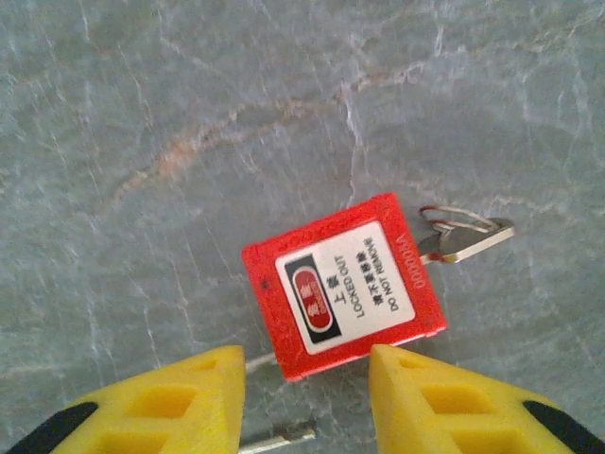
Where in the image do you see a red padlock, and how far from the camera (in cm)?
(345, 288), 9.7 cm

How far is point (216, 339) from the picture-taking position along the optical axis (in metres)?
0.122

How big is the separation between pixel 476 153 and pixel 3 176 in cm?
16.9

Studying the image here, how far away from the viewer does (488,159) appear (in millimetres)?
114

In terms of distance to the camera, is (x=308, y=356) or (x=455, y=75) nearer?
(x=308, y=356)

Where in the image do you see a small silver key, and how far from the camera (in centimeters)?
(469, 241), 9.5 centimeters

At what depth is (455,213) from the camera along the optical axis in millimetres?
114

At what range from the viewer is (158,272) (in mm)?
127

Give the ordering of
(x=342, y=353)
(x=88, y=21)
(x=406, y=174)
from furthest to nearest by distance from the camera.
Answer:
(x=88, y=21) → (x=406, y=174) → (x=342, y=353)

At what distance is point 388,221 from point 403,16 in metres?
0.073

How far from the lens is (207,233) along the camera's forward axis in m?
0.125

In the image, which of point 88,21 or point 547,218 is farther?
point 88,21

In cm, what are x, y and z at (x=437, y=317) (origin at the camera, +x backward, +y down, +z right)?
(-9.3, 2.4, 3.3)

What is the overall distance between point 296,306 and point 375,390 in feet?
0.093

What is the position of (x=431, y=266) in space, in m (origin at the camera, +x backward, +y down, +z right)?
(-0.114, 0.013, 0.039)

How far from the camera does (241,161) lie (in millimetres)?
125

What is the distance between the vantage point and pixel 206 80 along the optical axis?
0.130 meters

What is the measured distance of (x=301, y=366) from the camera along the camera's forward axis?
0.098m

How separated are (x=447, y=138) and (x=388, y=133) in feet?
0.061

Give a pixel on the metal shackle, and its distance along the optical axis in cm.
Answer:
[278,438], 11.7 cm
